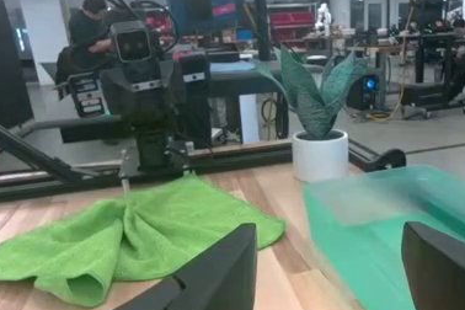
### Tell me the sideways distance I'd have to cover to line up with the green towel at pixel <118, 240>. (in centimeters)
22.0 cm to the left, more or less.

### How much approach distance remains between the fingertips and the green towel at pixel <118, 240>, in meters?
0.325 m or so.

